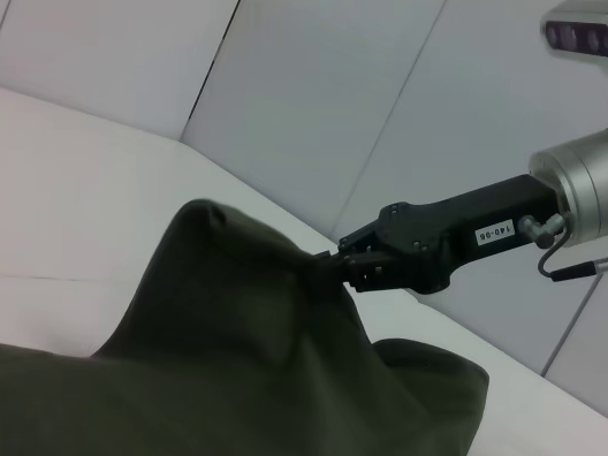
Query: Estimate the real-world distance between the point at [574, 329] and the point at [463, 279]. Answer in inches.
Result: 6.1 in
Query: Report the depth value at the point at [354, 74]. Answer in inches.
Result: 42.5 in
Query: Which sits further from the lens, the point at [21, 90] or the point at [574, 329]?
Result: the point at [21, 90]
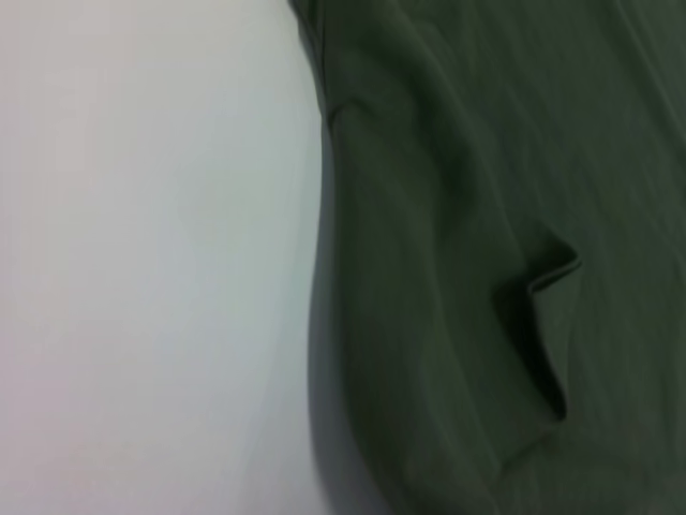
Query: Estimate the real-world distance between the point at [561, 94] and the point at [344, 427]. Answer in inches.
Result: 9.6 in
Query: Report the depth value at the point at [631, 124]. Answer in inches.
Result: 16.0 in
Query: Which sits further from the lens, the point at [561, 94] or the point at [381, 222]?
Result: the point at [561, 94]
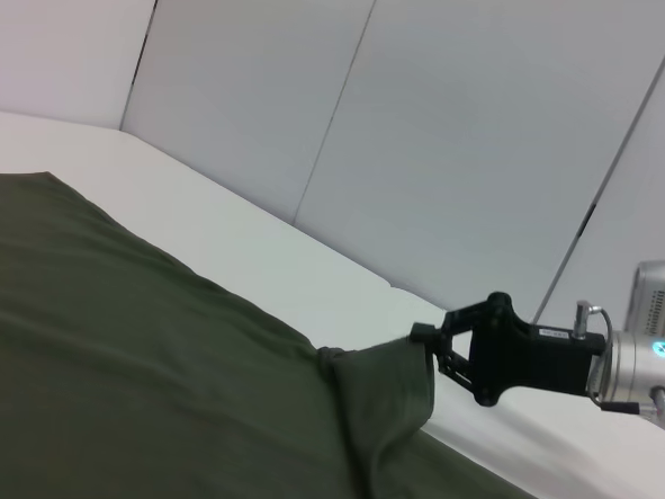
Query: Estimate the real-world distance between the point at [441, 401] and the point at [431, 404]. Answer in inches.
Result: 3.6 in
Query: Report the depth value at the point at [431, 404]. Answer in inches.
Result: 21.0 in
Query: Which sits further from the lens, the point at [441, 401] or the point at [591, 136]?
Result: the point at [591, 136]
